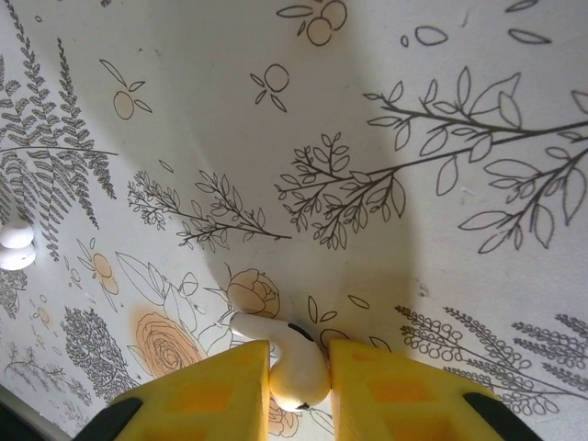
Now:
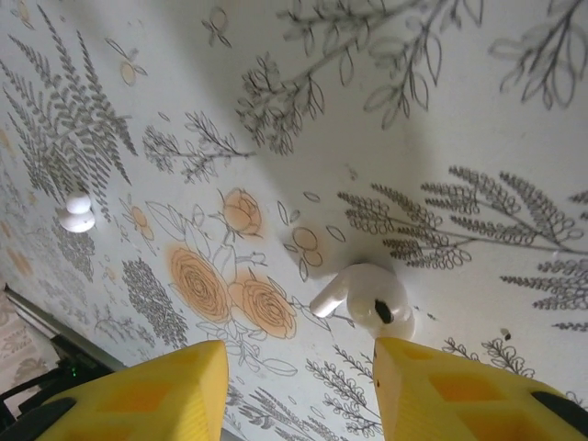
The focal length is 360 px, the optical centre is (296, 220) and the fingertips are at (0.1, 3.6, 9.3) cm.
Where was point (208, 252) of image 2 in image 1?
[193, 325]
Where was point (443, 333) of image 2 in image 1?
out of view
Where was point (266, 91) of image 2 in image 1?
[326, 175]
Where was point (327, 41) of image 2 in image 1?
[429, 142]
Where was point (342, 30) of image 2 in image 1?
[454, 135]
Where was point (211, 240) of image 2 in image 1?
[202, 314]
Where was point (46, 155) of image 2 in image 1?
out of view
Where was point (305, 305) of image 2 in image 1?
[317, 409]
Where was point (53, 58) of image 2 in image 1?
[13, 60]
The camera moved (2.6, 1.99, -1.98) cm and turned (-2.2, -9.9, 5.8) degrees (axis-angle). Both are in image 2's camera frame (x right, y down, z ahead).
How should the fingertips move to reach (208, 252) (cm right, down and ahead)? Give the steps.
In image 1: (193, 325)
Lens distortion: small
Corrected for the turn = (193, 325) rotated by (2.2, 9.9, -5.8) degrees = (268, 314)
Disparity in y = 314 - 252 = 62 px
Pixels from centre = 314 - 220 = 94 px
Depth = (focal length * move down - pixels from centre * move ahead) / disparity = (360 * 1.99 - 94 * (-1.98)) / 62 = (716.4 - (-186.12)) / 62 = 902.52 / 62 = 14.6 cm
Right of the camera = (x - centre x) * depth / focal length = (208 - 296) * 14.6 / 360 = -3.6 cm
Down from the camera = (y - centre y) * depth / focal length = (252 - 220) * 14.6 / 360 = 1.3 cm
From the fingertips = (right, down, depth) - fingertips = (-3.6, 1.3, 14.6) - (0.1, 3.6, 9.3) = (-3.7, -2.3, 5.3) cm
Would closing now pinch that exact spot? no
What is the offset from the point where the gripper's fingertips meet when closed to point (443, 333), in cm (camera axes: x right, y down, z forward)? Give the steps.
In image 1: out of view, so can't triangulate
Estimated depth ≈ 9.2 cm
Right of the camera = (x - centre x) * depth / focal length = (443 - 296) * 9.2 / 360 = 3.8 cm
Down from the camera = (y - centre y) * depth / focal length = (333 - 220) * 9.2 / 360 = 2.9 cm
From the fingertips = (right, down, depth) - fingertips = (3.8, 2.9, 9.2) - (0.1, 3.6, 9.3) = (3.7, -0.7, -0.1) cm
Would closing now pinch that exact spot? maybe
